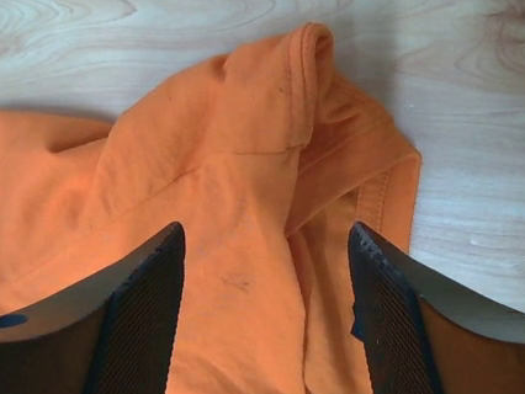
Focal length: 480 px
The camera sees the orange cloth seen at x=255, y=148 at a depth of 0.167 m.
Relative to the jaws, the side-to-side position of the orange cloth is 0.004 m left.
